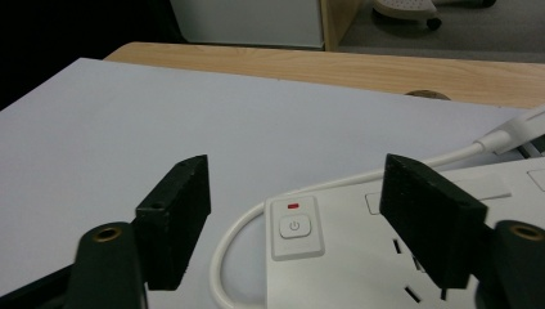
Estimate the real-world distance between the power strip at <387, 258> and the surface at <393, 65>. (Unit: cm) It comes to 25.5 centimetres.
Find the distance between the surface at <369, 62> and the camera. (Unit: cm) About 33.7 centimetres.
The surface at <310, 40> from the surface at <369, 62>, distance (cm)? approx 114.8 centimetres
What distance separates the power strip at <387, 258> from the camera (cm)? Maybe 14.0 centimetres.
So how far away from us is the surface at <84, 59> in this picture (cm)? Roughly 48.7 centimetres from the viewpoint.
Which is nearer to the camera, would you say: the surface at <426, 62> or the surface at <361, 137>? It looks like the surface at <361, 137> is nearer.
